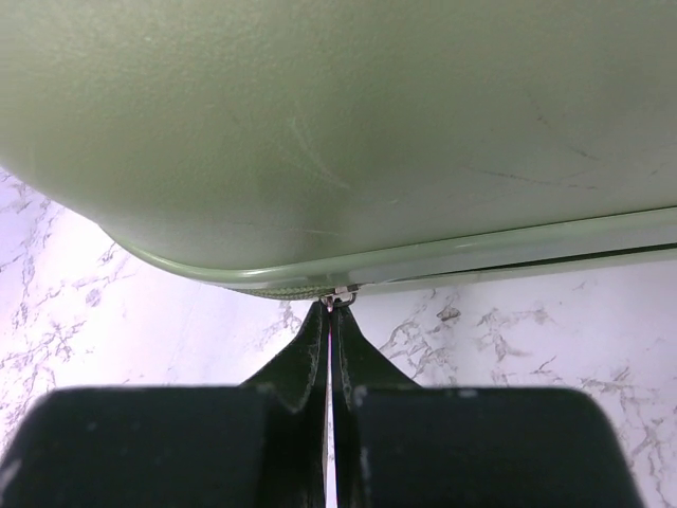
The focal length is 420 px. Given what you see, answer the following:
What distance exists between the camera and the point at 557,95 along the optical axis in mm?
63

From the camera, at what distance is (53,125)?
0.228 feet

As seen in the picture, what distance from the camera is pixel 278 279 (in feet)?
0.371

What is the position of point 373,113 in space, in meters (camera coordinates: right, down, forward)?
(0.006, -0.022, 0.066)

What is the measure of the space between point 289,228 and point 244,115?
0.033 meters

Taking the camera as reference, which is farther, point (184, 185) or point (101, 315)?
point (101, 315)

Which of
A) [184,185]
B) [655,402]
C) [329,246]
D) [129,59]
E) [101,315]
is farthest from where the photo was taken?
[101,315]

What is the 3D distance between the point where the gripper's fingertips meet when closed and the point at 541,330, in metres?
0.142

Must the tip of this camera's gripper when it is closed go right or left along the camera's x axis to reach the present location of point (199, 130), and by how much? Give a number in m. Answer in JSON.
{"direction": "left", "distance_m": 0.021}

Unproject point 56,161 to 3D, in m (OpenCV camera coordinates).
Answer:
(-0.052, -0.017, 0.076)

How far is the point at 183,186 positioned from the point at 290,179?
2.1cm

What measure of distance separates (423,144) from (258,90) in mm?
29

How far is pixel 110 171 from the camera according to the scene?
77mm

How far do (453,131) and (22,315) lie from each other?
35.1 centimetres

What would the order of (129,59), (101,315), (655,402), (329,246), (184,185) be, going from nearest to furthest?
1. (129,59)
2. (184,185)
3. (329,246)
4. (655,402)
5. (101,315)

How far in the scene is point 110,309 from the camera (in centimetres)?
29.0

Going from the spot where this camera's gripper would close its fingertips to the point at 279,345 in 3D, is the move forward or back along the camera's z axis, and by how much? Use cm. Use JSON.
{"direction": "forward", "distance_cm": 10.9}

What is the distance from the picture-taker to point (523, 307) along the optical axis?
0.770 feet

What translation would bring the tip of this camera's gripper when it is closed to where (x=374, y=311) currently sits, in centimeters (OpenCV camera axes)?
(2.5, 1.4, 10.2)

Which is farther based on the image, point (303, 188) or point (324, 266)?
point (324, 266)

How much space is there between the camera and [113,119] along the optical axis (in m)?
0.068

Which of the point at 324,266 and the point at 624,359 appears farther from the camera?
the point at 624,359

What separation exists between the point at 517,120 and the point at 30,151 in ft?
0.284

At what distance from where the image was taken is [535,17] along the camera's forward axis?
0.180 ft

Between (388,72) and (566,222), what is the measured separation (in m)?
0.058

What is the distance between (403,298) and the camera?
0.820 ft

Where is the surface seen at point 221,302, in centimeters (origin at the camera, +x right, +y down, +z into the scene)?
(-7.6, 3.1, 27.4)
